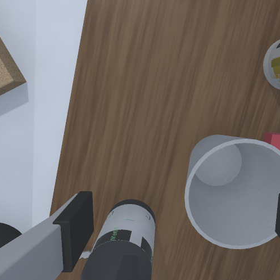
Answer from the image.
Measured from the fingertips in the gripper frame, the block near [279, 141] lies 0.107 metres right, 0.009 metres up and 0.156 metres forward.
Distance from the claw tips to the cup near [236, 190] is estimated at 0.167 metres.
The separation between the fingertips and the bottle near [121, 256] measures 0.099 metres.
